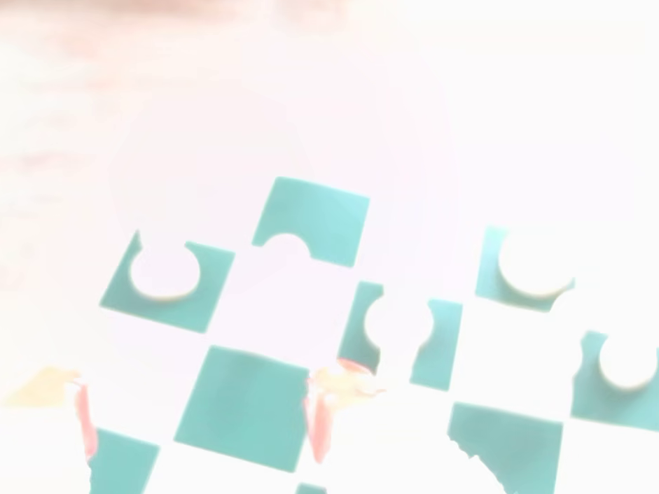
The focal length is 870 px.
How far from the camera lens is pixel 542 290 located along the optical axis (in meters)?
0.277

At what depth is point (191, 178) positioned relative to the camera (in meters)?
0.303

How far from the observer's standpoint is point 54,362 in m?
0.249

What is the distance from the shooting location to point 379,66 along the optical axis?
354 millimetres

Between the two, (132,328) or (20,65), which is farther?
(20,65)

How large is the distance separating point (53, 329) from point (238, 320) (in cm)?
5.7

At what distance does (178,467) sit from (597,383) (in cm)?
13.0

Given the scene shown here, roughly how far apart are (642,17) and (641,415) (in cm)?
23.4

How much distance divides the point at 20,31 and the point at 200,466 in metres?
0.225

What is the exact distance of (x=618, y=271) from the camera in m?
0.287

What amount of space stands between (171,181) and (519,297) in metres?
0.127

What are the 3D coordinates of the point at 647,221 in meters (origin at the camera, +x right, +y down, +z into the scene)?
(0.121, -0.009, 0.304)

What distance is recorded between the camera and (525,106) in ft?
1.123

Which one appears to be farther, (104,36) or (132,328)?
(104,36)

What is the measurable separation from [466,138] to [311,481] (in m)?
0.155

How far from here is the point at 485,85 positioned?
0.350 m

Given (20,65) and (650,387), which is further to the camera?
(20,65)

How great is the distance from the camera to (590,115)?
0.343m

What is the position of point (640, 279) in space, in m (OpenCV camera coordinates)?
(0.111, 0.012, 0.285)

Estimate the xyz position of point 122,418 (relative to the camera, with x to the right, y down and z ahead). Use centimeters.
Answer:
(-5.8, 5.0, 23.8)

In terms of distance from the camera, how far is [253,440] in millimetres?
238
